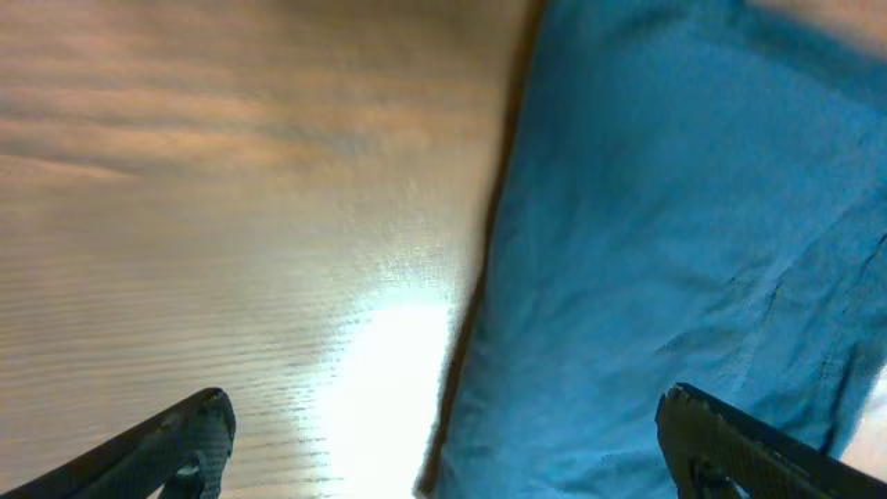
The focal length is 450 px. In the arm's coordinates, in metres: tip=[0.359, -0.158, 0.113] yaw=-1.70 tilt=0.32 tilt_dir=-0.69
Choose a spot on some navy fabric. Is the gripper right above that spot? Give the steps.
Navy fabric: pixel (688, 268)
Where the gripper would land: (399, 274)
Gap right in the picture: about 0.147 m
Gap up in the picture: about 0.000 m
Picture right, in the arm's axes = (cos(yaw), sin(yaw)) = (cos(-1.70), sin(-1.70)) = (-0.129, -0.992)
Picture up, in the arm's axes = (-sin(yaw), cos(yaw)) = (0.992, -0.129)
Move = gap right * picture right + gap up * picture up = 0.147 * (-0.129, -0.992) + 0.000 * (0.992, -0.129) = (-0.019, -0.146) m
New position = tip + move = (0.359, -0.158) + (-0.019, -0.146) = (0.340, -0.304) m
Length of the move = sqrt((-0.019)^2 + (-0.146)^2) = 0.147 m
Lined up (within 0.02 m)? 0.147 >= 0.02, so no
